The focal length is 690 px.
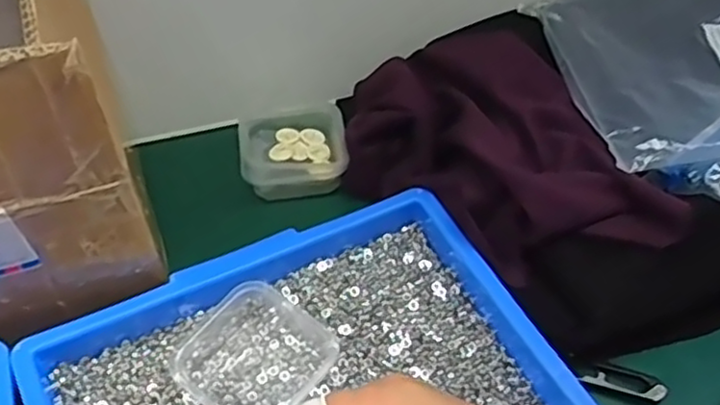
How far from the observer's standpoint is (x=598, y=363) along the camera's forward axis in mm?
453

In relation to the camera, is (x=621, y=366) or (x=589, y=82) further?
(x=589, y=82)

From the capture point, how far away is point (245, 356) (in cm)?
44.5

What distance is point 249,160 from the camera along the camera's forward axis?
53.2 cm

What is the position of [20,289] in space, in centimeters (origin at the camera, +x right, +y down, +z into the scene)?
(-20.4, 5.3, 41.8)

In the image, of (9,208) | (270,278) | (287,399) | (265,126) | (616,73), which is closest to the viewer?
(9,208)

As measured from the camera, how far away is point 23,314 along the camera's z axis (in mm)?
427

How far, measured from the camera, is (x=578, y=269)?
45.8cm

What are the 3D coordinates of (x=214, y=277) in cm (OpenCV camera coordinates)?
(-9.5, 4.9, 45.1)

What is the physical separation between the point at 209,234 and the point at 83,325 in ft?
0.56

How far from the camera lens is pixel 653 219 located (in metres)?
0.44

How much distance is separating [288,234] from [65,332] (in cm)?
15.2

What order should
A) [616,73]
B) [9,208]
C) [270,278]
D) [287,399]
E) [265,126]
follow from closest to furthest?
[9,208]
[287,399]
[270,278]
[616,73]
[265,126]

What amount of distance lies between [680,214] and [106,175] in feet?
1.12

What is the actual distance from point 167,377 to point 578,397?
251 mm

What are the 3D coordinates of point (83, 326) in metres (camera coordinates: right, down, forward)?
(-0.172, 0.078, 0.431)

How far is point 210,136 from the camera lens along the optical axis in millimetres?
561

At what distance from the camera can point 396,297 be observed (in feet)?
1.54

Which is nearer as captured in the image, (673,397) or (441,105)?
(673,397)

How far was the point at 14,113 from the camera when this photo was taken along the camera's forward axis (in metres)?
0.33

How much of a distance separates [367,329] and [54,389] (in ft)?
0.65

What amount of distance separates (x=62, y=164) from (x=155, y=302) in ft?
0.41

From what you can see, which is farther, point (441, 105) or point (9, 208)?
point (441, 105)
